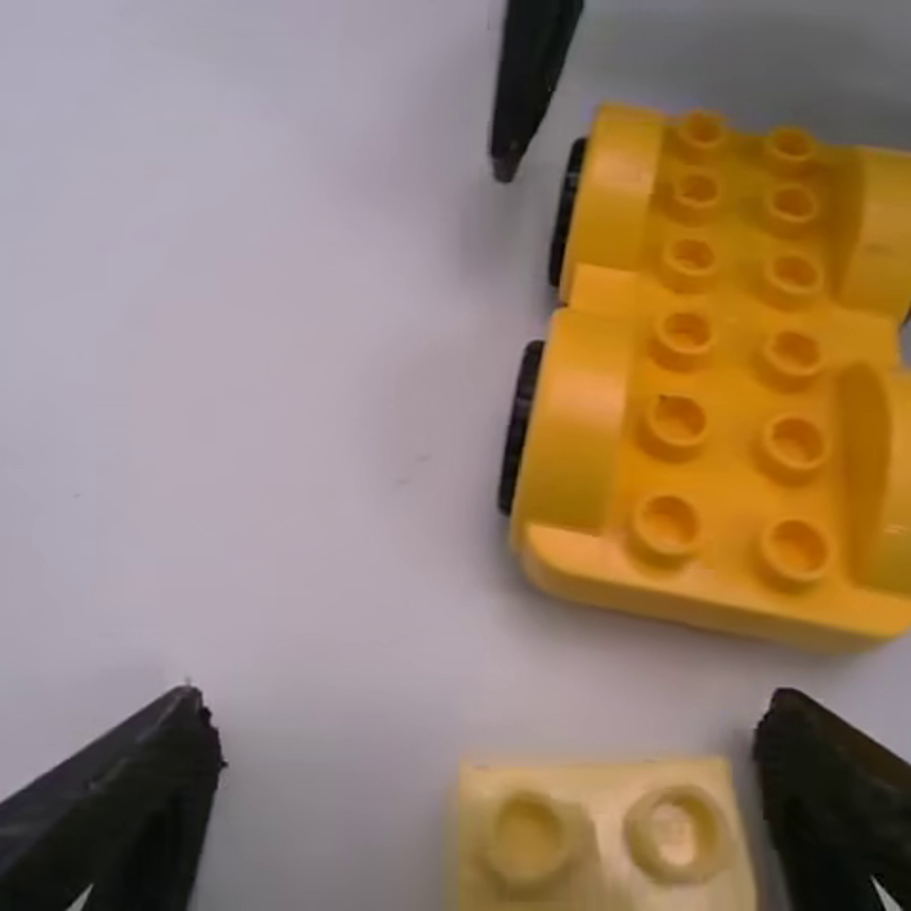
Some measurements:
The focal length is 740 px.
<question>Is the pale yellow block at pixel 610,836 to the gripper's left or to its right? Reply in plain English.</question>
<answer>In the photo, the pale yellow block at pixel 610,836 is found to the right of the gripper.</answer>
